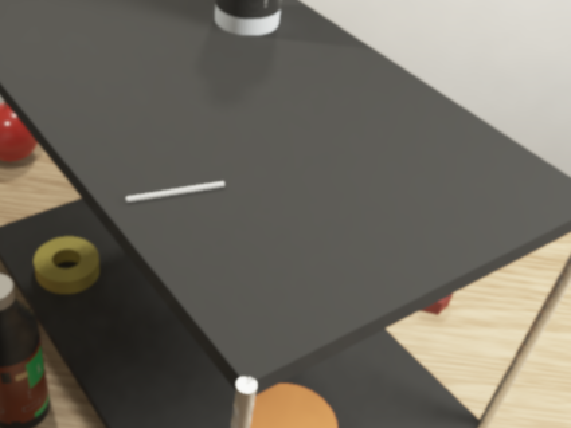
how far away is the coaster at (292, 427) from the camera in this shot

27.6 inches

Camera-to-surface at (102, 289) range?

31.7 inches

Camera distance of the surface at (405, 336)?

32.8 inches

